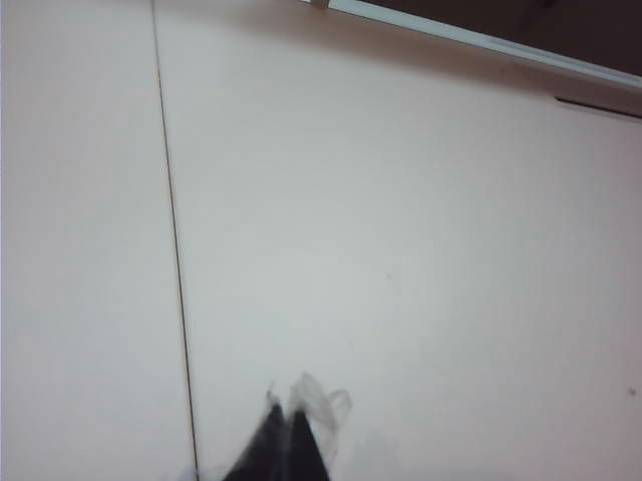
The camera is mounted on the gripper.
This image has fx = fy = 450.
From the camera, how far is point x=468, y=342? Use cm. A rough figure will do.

Looks like 26 centimeters.

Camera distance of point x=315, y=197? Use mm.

I'd estimate 309 millimeters.

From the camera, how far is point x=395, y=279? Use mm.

Approximately 279 millimeters.

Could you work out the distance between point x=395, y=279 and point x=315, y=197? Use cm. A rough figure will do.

Close to 8 centimeters.

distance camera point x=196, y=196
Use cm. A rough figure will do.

Estimated at 27 centimeters.

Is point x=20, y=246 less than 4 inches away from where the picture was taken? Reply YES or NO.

NO

